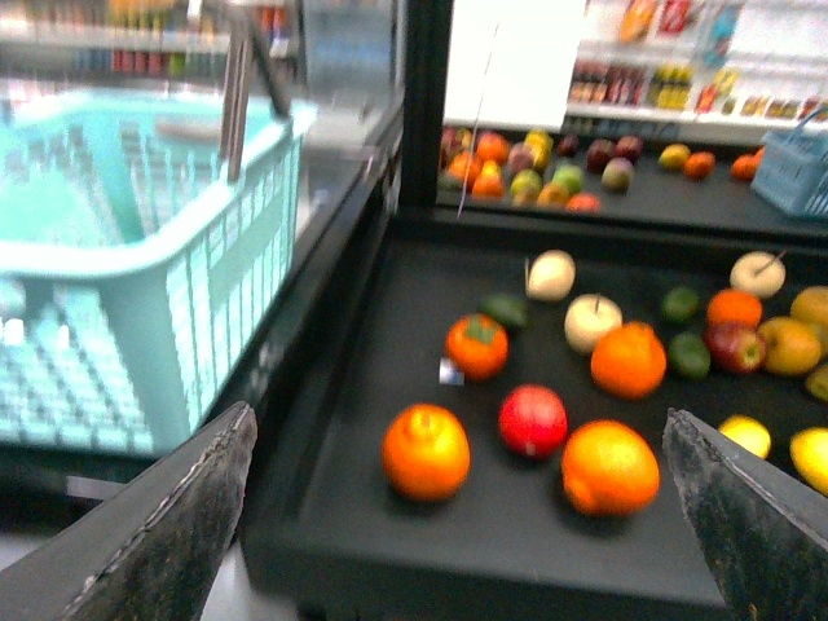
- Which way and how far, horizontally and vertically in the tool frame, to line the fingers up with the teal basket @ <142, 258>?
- Move 147 millimeters left and 37 millimeters down.
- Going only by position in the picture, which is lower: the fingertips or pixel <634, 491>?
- In the picture, pixel <634, 491> appears lower than the fingertips.
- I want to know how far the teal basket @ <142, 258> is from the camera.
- 264 millimeters, roughly.
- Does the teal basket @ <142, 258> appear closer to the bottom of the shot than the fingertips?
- No.
